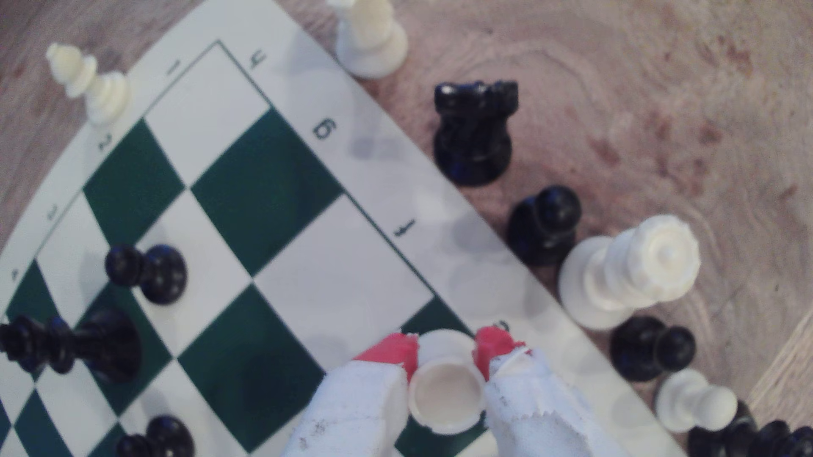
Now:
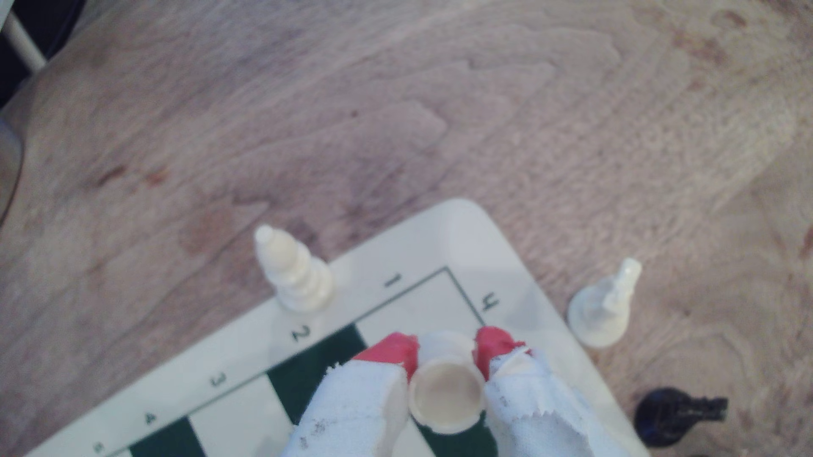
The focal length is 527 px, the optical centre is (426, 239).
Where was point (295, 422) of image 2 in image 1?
[102, 226]
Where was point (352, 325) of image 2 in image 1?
[142, 121]
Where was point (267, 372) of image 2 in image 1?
[83, 188]
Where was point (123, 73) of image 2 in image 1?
out of view
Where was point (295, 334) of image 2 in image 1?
[101, 144]
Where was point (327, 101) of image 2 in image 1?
out of view
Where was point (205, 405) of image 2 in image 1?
[45, 240]
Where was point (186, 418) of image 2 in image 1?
[35, 259]
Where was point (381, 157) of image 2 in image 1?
out of view
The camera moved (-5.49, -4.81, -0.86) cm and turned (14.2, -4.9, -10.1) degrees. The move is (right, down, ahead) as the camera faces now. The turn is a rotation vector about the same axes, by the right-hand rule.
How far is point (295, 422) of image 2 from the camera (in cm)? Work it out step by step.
Match in image 1: (102, 226)
Lens distortion: too large to triangulate
Depth ≈ 16.4 cm
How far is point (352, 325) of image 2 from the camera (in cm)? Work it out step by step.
Match in image 1: (142, 121)
Lens distortion: too large to triangulate
Depth ≈ 17.8 cm
